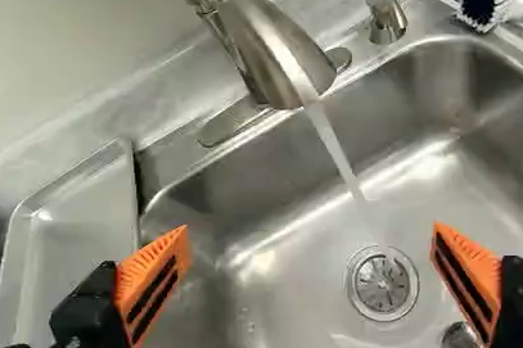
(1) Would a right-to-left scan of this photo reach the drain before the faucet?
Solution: Yes.
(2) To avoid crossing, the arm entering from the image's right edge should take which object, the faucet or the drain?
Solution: The drain.
